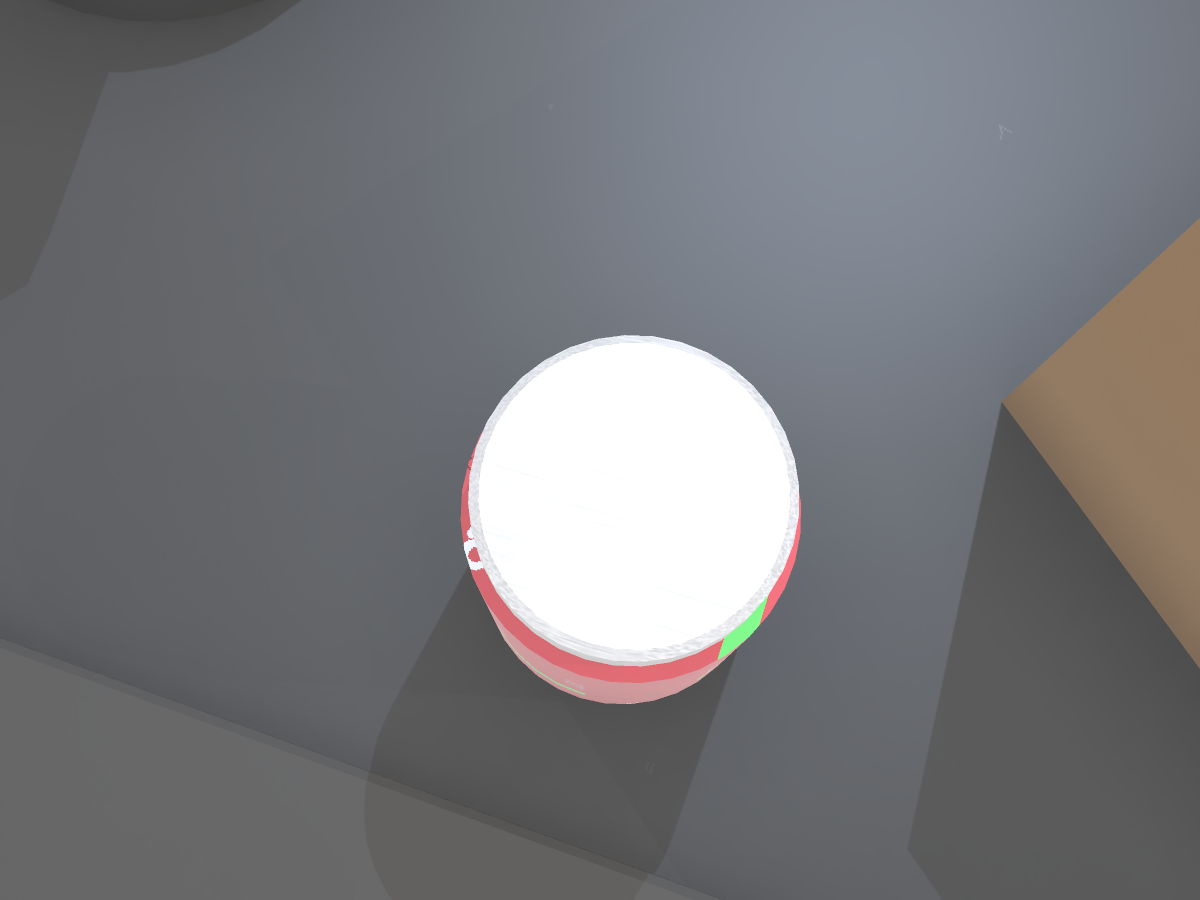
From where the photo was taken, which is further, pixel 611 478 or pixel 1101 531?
pixel 1101 531

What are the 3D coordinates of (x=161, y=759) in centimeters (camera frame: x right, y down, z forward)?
(-9.9, 7.0, 38.4)

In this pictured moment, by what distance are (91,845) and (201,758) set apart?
3.1 centimetres

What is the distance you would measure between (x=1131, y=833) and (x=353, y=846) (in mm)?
180

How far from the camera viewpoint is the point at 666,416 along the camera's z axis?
1.008 feet

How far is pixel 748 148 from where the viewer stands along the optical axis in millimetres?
427

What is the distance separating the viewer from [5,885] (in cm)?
37.8

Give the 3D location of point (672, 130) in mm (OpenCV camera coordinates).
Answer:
(18, -81, 428)

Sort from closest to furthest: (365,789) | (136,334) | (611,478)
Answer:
(611,478) < (365,789) < (136,334)

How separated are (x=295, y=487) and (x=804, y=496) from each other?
0.403 ft

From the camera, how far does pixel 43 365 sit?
414mm

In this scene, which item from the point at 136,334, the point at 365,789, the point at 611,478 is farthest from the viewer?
the point at 136,334

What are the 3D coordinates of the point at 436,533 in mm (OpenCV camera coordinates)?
(-39, 20, 407)

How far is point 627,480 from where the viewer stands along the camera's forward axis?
1.000 feet

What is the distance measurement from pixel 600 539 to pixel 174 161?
18.5 centimetres

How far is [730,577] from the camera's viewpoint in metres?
0.30

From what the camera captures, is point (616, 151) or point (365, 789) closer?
point (365, 789)

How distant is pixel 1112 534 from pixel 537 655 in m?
0.16

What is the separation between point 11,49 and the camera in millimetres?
430

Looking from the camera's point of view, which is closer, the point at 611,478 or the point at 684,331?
the point at 611,478

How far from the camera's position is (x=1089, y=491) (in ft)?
1.31

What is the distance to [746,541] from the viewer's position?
30.3cm

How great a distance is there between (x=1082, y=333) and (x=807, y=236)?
9.2 cm
